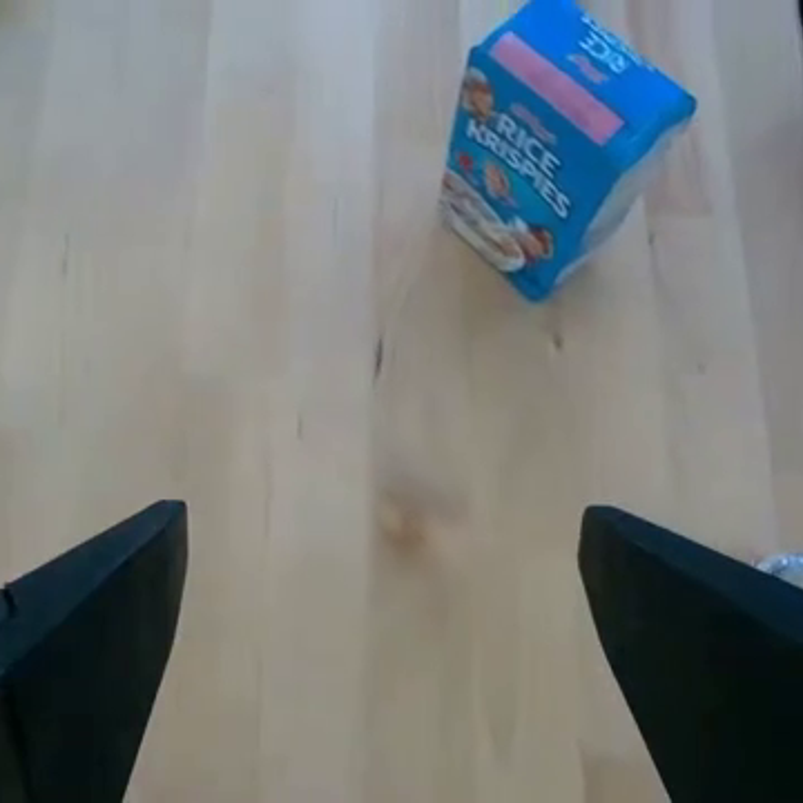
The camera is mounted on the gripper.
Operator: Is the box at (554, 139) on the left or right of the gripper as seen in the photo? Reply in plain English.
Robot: To line up with the box at (554, 139), the gripper must shift right.
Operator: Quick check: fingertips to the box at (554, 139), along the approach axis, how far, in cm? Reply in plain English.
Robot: In the gripper's forward direction, the gap from the tips to the box at (554, 139) measures 18.4 cm.
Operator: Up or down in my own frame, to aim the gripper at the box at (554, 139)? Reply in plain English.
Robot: For pointing at the box at (554, 139), the required vertical shift in the gripper frame is up.
